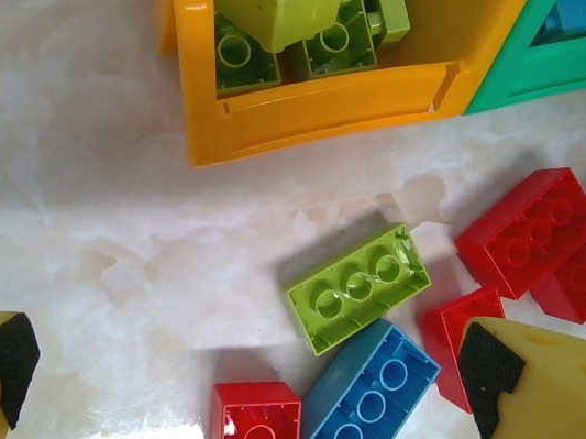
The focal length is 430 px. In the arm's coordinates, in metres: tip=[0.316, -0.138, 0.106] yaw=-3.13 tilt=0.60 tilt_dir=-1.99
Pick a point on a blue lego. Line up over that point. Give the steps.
Blue lego: pixel (379, 373)
Where the gripper would land: (185, 277)
Gap right in the image ≈ 0.079 m
Gap up in the image ≈ -0.039 m
Image right, in the arm's axes = (cos(yaw), sin(yaw)) = (cos(-3.13), sin(-3.13)) = (-1.000, -0.012)
Image up, in the arm's axes = (-sin(yaw), cos(yaw)) = (0.012, -1.000)
Move = gap right × image right + gap up × image up = 0.079 × (-1.000, -0.012) + (-0.039) × (0.012, -1.000) = (-0.079, 0.038) m
New position = tip + move = (0.316, -0.138) + (-0.079, 0.038) = (0.237, -0.100) m
Distance to move = √((-0.079)² + 0.038²) = 0.088 m
Already lined up (within 0.02 m)? 0.088 ≥ 0.02, so no
